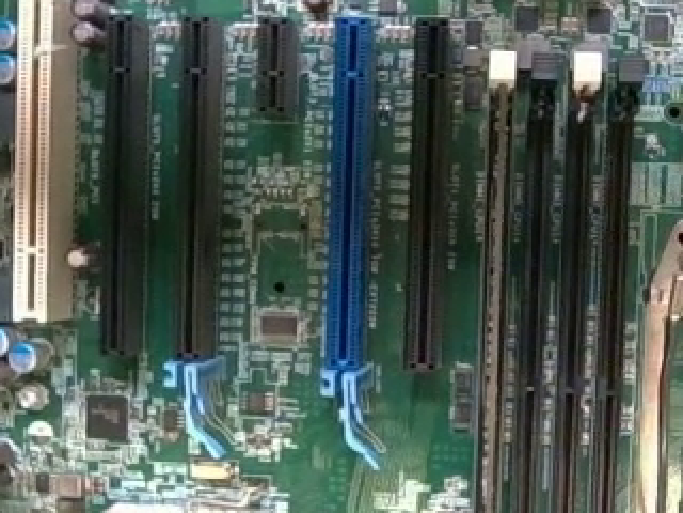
Range to pixel column 146, row 148?
around 23.5 cm
Is pixel column 677, row 283 nearer to the camera than pixel column 11, row 195, or the other way round?
pixel column 677, row 283
How far would I have to move to get from pixel column 502, row 479 to pixel column 146, row 148 in a straight line?
around 13.1 cm
